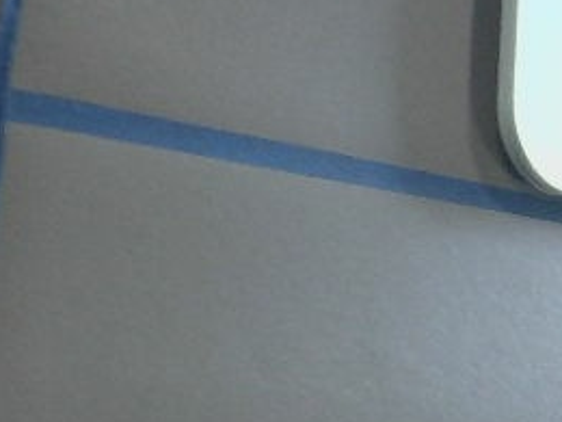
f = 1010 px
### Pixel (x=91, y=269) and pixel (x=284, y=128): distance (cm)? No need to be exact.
9cm or so.

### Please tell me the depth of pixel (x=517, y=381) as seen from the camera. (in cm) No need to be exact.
Estimated at 40cm.

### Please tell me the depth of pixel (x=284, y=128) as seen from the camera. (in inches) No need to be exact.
Somewhere near 14in.

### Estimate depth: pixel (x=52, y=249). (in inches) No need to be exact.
11in from the camera.

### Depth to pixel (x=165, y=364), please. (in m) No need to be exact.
It's 0.31m away.

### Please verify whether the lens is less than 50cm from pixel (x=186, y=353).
Yes.

